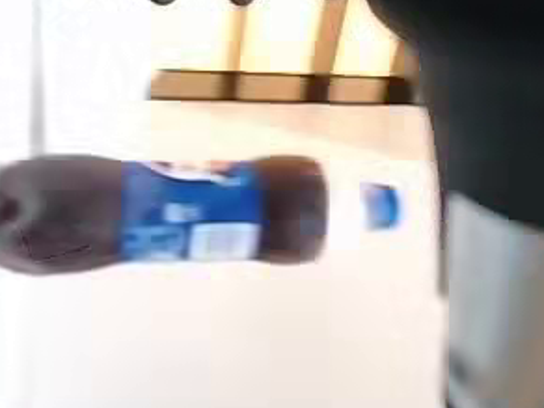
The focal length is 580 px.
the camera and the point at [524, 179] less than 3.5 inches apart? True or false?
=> True
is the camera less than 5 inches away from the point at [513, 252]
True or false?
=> True
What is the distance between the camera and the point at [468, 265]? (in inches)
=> Approx. 2.9 inches
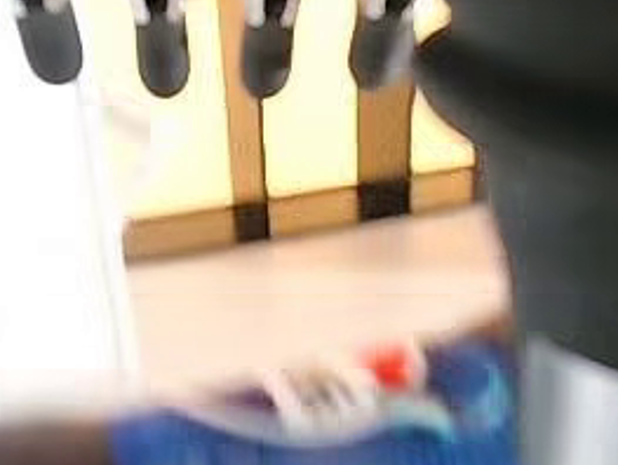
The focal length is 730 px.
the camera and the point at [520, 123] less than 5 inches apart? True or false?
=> True
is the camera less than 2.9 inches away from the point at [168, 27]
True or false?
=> False
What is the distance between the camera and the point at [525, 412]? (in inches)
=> Approx. 3.1 inches
